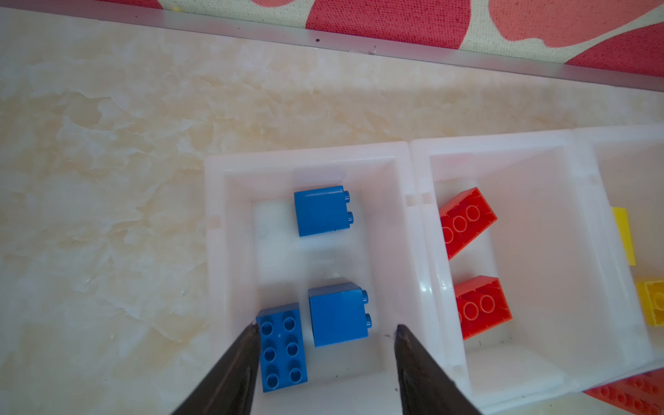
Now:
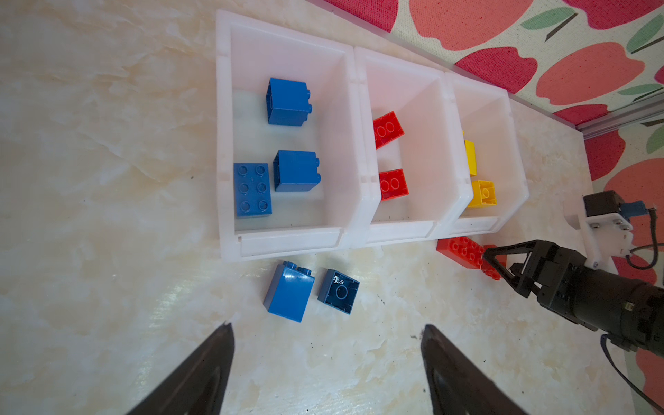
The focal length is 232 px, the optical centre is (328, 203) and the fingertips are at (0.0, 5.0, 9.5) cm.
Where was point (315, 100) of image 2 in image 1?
[358, 193]
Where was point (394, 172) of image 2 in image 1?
[485, 286]
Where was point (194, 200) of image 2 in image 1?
[216, 360]
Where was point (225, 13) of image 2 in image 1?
[216, 161]
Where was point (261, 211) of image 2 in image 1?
[293, 383]
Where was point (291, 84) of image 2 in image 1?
[321, 195]
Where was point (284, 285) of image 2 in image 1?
out of view
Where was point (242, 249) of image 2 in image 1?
out of view
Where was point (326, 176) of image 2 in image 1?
[379, 305]
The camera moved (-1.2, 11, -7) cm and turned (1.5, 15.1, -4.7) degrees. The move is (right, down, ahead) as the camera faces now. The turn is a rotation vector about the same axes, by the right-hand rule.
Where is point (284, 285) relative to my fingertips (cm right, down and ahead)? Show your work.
In image 1: out of view, so can't triangulate
Depth by eye ≈ 20.4 cm
Right of the camera ≈ -3.8 cm
Down from the camera ≈ 6.7 cm
Offset = (right, down, depth) - fingertips = (-3.8, 6.7, 20.4) - (0.0, 5.0, 9.5) = (-3.8, 1.7, 10.9) cm
Is that point where the fingertips would close? no
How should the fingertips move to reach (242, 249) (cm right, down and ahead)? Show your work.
In image 1: out of view, so can't triangulate
Depth by eye ≈ 19.1 cm
Right of the camera ≈ -7.0 cm
Down from the camera ≈ 3.5 cm
Offset = (right, down, depth) - fingertips = (-7.0, 3.5, 19.1) - (0.0, 5.0, 9.5) = (-7.0, -1.5, 9.6) cm
Is that point where the fingertips would close? no
